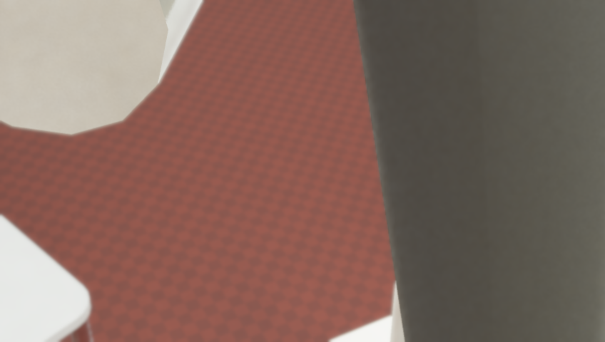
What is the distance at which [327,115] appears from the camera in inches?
89.29

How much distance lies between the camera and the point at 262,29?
260.9 cm

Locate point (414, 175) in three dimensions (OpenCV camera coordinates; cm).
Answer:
(2.7, 0.1, 19.6)

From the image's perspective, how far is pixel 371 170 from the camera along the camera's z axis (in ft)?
6.86

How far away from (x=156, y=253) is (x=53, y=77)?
164.1 centimetres

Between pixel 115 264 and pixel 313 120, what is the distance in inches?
28.33

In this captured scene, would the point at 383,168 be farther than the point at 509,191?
Yes

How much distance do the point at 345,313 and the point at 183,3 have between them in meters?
1.54

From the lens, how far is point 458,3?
0.520 ft

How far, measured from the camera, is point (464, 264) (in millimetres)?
206

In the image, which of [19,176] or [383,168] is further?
[19,176]

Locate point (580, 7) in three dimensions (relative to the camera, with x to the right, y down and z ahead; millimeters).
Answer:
(55, -32, 159)

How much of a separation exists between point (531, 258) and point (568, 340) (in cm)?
3.9

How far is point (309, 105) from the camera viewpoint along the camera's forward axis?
7.541 ft

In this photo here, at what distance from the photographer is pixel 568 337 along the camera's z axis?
0.22 meters

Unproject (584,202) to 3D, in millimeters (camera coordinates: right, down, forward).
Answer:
(68, 8, 193)

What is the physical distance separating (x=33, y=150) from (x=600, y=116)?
2069 mm

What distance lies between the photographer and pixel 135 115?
2.23 metres

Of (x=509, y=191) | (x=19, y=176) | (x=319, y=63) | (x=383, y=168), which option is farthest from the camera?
(x=319, y=63)

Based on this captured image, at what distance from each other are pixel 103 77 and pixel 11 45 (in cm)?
2.7

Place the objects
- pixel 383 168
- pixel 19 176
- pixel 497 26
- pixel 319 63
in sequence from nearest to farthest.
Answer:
pixel 497 26 < pixel 383 168 < pixel 19 176 < pixel 319 63

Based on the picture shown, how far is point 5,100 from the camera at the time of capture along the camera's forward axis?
0.24m
